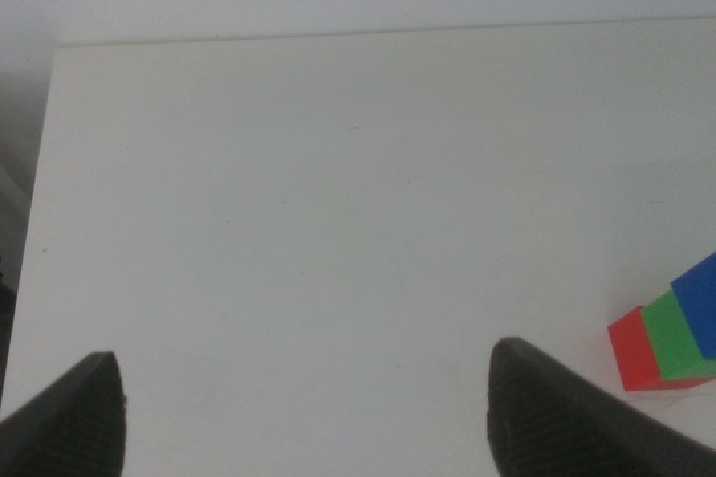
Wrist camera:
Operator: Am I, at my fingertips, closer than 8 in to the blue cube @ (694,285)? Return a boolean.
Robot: false
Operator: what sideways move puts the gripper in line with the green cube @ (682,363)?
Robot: 9 in right
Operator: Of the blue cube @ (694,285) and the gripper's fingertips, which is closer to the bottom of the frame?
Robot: the gripper's fingertips
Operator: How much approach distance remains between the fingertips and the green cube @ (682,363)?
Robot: approximately 8 in
